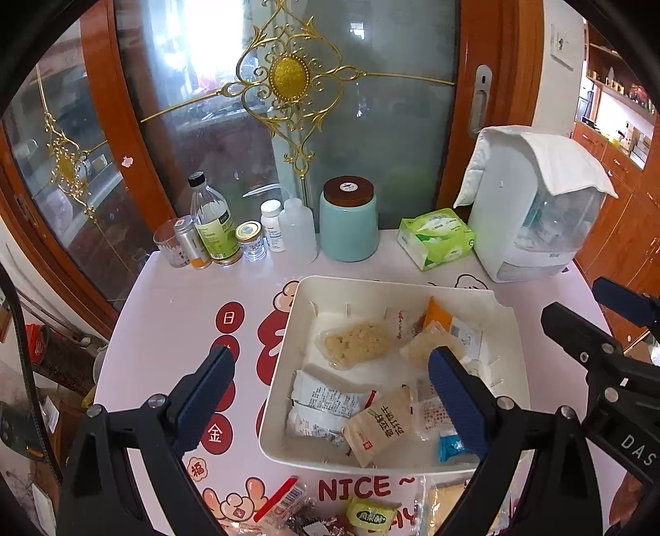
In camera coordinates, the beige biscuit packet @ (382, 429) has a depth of 261mm.
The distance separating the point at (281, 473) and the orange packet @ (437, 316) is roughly 303mm.
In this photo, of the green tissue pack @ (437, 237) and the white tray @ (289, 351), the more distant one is the green tissue pack.
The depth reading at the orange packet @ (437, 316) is 326mm.
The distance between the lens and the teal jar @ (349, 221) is 411mm.
